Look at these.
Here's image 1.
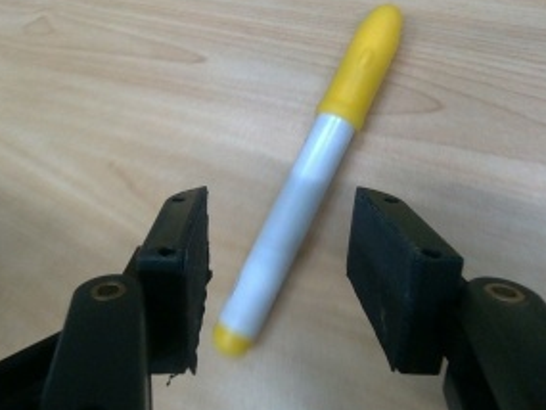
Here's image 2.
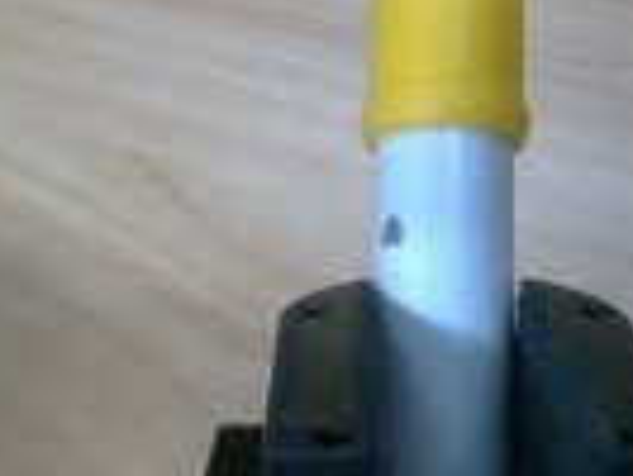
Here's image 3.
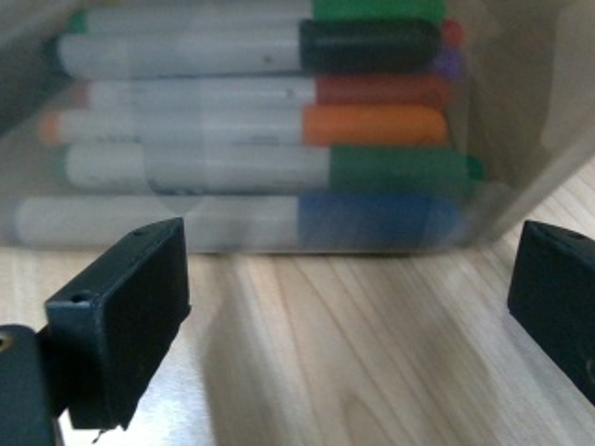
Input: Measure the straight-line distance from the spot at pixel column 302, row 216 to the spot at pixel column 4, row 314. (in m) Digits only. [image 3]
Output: 0.093
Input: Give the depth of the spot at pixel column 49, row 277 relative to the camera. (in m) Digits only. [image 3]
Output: 0.126
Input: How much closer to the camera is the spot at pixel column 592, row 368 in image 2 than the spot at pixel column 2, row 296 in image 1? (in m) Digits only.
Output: 0.092
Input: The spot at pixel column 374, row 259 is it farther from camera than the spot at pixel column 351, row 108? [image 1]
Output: Nope
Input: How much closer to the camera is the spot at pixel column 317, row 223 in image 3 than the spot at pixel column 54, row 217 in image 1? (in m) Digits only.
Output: 0.061
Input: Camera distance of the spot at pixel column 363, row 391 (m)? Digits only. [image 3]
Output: 0.106
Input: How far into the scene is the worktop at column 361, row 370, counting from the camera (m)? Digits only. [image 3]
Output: 0.109
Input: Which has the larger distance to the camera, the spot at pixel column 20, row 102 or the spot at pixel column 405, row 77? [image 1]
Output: spot at pixel column 20, row 102
